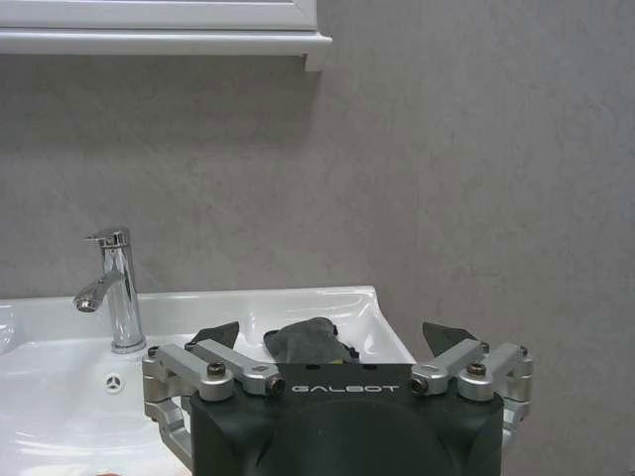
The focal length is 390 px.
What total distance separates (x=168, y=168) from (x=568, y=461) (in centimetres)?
93.0

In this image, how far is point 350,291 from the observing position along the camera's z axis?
2.075ft

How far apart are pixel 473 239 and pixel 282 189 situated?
1.087 feet

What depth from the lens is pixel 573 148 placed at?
63.3cm

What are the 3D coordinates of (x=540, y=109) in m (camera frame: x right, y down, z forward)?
(0.366, -0.210, 0.617)

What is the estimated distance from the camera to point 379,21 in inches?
22.59

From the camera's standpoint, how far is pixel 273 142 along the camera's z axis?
600 mm

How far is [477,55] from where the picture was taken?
0.59 meters

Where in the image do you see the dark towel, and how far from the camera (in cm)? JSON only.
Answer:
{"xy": [309, 340], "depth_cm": 49.7}

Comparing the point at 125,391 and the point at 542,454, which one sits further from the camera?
the point at 542,454

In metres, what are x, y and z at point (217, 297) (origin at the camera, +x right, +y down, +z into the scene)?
(-0.149, 0.092, 0.612)

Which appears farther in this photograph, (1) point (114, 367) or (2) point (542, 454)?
(2) point (542, 454)

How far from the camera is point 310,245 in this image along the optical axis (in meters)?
0.63

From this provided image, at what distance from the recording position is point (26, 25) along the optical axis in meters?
0.48

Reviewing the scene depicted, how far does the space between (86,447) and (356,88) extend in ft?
1.98

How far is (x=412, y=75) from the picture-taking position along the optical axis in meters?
0.59

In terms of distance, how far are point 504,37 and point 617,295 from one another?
0.49 m

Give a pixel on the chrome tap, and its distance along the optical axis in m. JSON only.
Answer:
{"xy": [114, 288], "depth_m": 0.538}
